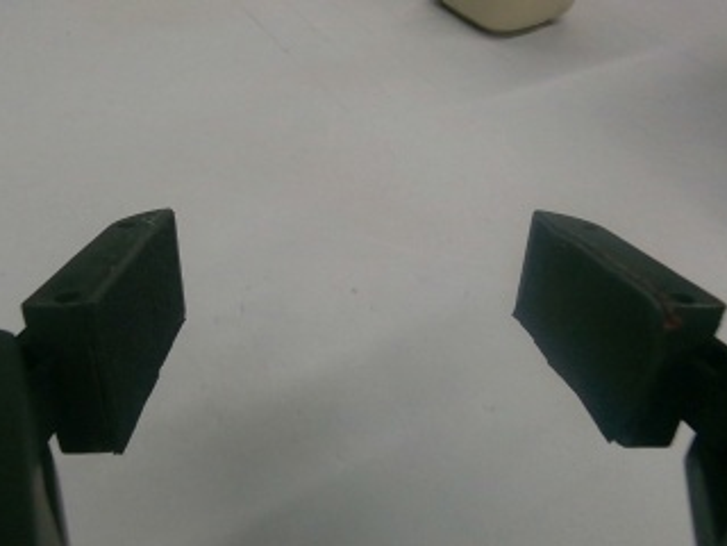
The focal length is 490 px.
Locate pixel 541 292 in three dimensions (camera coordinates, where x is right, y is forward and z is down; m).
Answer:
(0.037, 0.105, 0.004)

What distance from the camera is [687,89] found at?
1.039 feet

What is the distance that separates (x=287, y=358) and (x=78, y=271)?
96mm

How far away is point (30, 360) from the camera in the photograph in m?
0.071

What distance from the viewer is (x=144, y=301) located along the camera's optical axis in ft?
0.285

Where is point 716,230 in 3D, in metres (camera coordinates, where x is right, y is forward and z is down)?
(0.161, 0.236, -0.019)

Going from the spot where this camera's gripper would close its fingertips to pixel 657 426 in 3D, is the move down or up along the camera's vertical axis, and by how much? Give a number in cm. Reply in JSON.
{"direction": "down", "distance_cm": 2.9}

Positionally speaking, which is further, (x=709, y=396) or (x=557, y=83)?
(x=557, y=83)

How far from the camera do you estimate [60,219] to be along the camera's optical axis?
192 millimetres

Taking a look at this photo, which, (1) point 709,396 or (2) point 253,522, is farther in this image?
(2) point 253,522

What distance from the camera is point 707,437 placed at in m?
0.074

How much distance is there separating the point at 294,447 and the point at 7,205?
156mm

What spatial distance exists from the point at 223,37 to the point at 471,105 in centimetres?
15.5

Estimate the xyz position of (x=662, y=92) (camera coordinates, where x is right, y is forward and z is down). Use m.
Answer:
(0.180, 0.311, -0.109)

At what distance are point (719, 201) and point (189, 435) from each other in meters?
0.262

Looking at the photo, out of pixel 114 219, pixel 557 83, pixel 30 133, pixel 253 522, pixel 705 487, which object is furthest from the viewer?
pixel 557 83

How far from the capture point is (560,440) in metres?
0.163

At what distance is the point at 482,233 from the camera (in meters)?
0.217

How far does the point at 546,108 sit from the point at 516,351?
16.7 cm

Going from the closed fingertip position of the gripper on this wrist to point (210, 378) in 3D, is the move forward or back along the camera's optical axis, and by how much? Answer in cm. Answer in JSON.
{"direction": "forward", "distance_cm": 5.1}

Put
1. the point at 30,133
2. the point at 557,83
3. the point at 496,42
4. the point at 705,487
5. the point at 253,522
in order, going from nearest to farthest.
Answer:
the point at 705,487 < the point at 253,522 < the point at 30,133 < the point at 557,83 < the point at 496,42

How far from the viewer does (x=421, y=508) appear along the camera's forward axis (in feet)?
0.471

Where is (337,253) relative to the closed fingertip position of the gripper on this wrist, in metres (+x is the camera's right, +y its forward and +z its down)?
(-0.008, 0.091, -0.003)

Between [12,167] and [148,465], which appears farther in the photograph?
[12,167]

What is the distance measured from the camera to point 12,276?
173 mm

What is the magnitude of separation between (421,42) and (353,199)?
15.7 centimetres

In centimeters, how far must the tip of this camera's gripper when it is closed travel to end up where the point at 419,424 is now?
7.7
